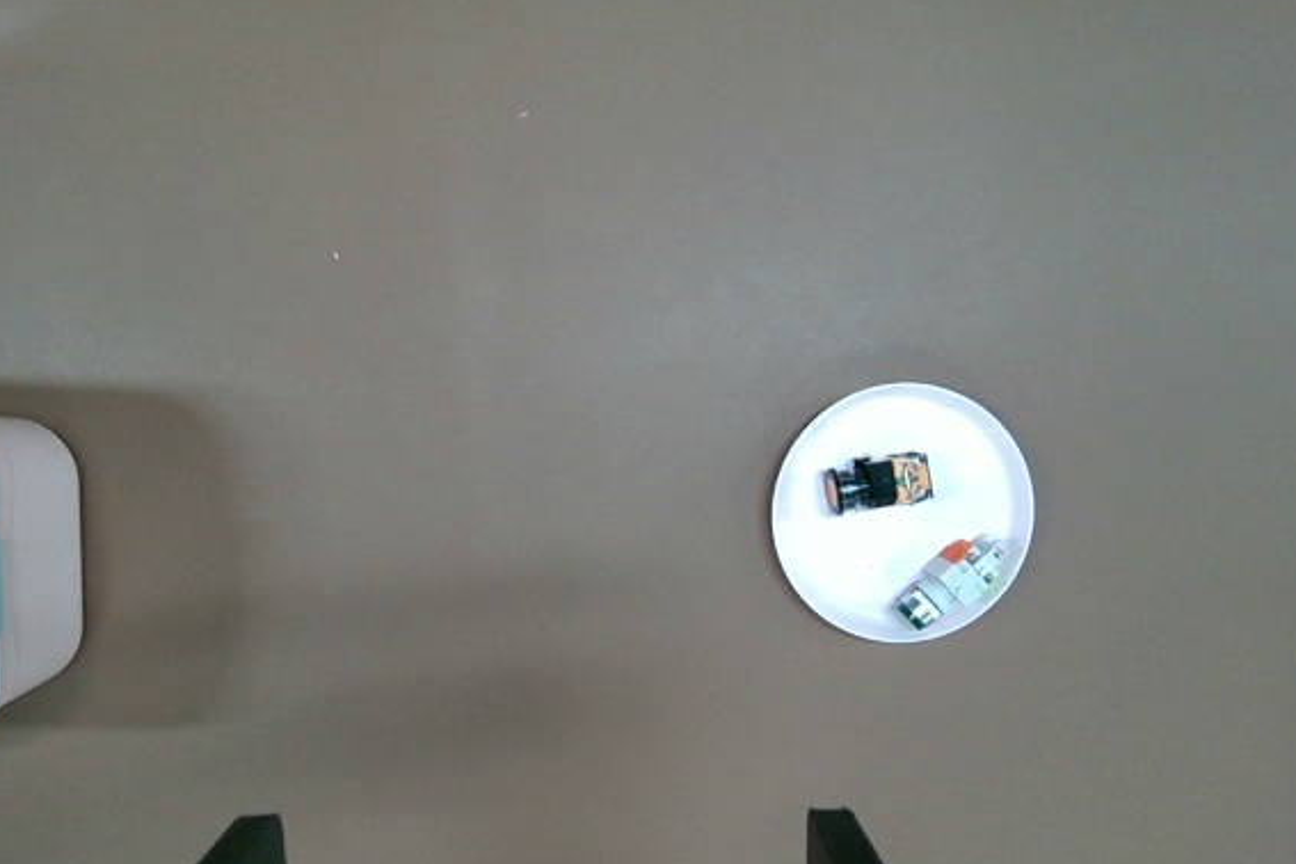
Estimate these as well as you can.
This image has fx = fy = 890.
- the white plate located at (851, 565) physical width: 18.5 cm
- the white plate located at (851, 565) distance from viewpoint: 64.2 cm
